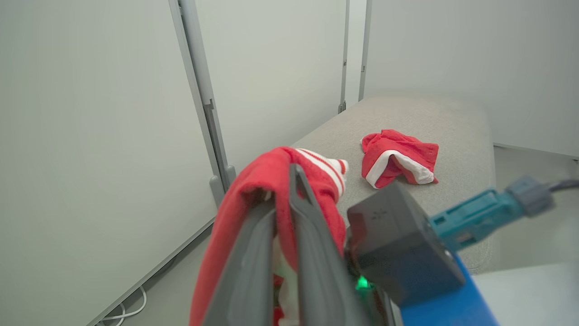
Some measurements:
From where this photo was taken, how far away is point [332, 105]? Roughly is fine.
58 inches.
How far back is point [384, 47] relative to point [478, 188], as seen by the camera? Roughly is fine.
31 inches.
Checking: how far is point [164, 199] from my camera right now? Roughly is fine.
26 inches.
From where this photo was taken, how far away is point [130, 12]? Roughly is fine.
19 inches.
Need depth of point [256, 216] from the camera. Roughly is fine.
3 inches.
